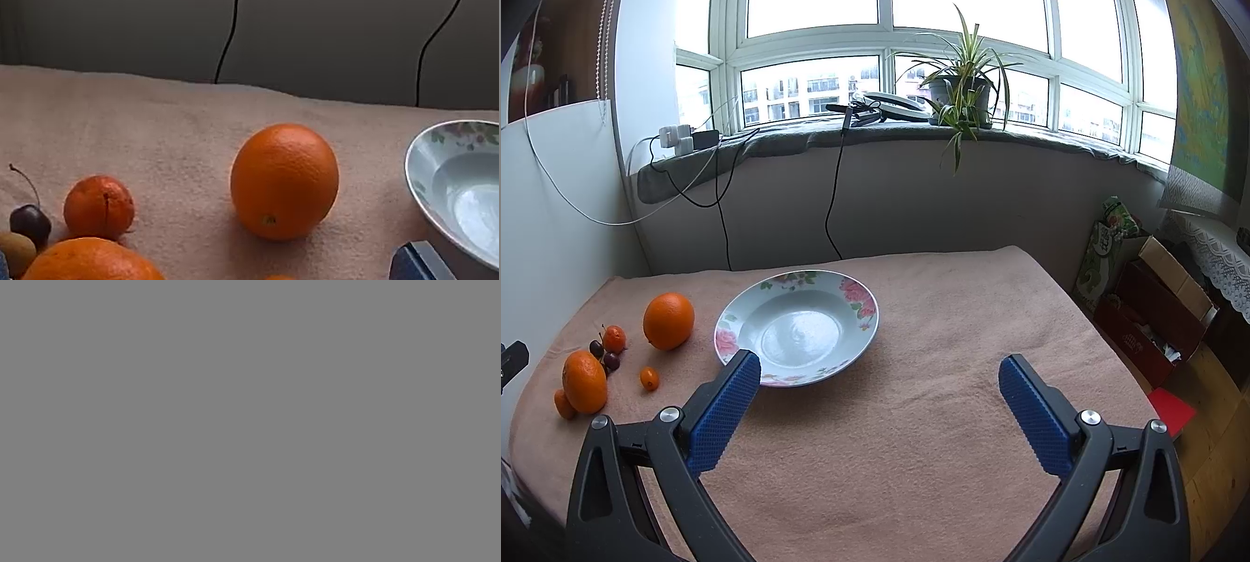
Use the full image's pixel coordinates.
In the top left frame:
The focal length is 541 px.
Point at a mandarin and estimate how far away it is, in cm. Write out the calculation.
Pixel: (100, 208)
Edge pixels: (63, 204), (135, 209)
Apparent size = sqrt((135 - 63)^2 + (209 - 204)^2) = 72 px
Physical size ≈ 4.1 cm
Depth = focal length * physical size / apparent size = 541 * 4.1 / 72 = 30.8 cm
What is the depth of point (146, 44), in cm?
60.3
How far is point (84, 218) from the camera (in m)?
0.293
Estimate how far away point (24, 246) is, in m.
0.274
